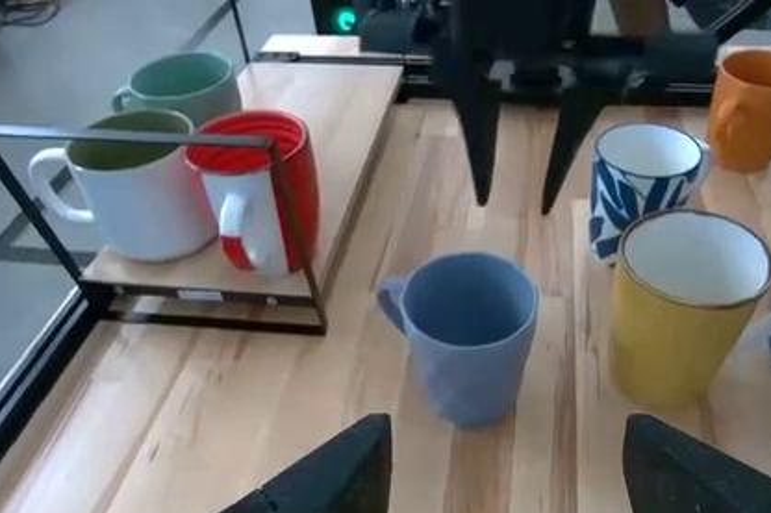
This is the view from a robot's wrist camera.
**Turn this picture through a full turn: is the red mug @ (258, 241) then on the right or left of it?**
Left.

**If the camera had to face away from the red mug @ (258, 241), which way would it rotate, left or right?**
Right.

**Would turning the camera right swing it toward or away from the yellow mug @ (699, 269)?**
Toward.

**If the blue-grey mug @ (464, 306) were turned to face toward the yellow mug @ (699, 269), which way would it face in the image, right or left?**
Right.

